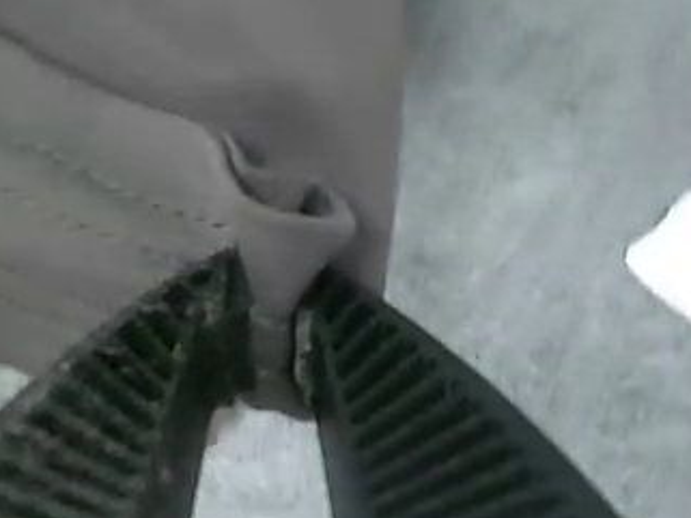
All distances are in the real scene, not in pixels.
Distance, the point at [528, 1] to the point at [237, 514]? roughly 13.0 centimetres
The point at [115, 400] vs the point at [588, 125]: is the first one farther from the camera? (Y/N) N
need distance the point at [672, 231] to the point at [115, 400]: roughly 11.7 centimetres
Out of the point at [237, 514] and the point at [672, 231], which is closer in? the point at [672, 231]
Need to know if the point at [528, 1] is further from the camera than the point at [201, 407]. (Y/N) Y
